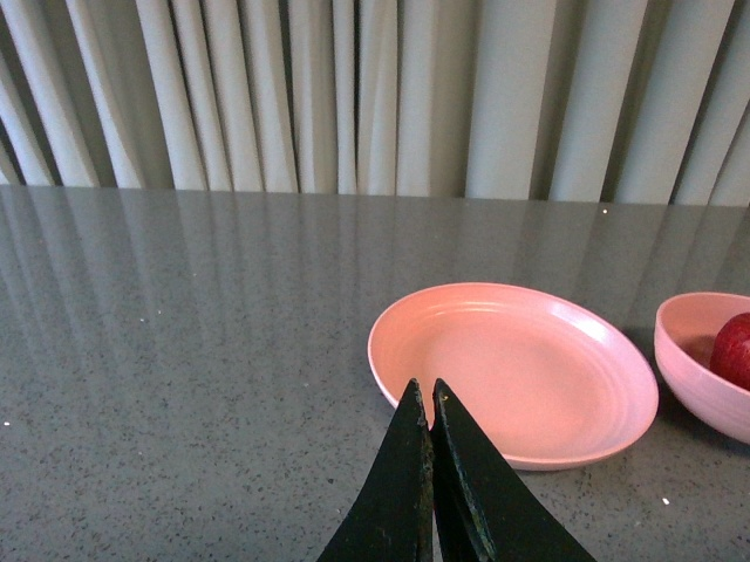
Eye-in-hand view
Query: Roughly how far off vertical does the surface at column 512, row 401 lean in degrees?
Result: 89 degrees
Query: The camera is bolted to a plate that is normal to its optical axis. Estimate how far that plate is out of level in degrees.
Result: 62 degrees
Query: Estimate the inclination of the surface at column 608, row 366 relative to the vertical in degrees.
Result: 54 degrees
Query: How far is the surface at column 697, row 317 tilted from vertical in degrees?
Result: 18 degrees
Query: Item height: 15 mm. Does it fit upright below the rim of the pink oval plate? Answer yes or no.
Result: Yes
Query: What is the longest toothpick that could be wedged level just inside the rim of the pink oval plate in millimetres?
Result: 184 mm
